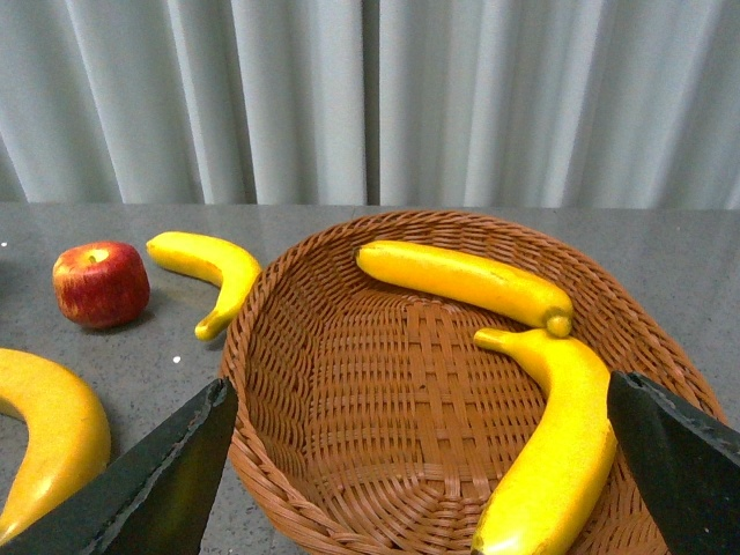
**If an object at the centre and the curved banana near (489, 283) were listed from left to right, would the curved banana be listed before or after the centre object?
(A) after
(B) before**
(A) after

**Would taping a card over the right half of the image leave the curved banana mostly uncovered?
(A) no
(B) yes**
(A) no

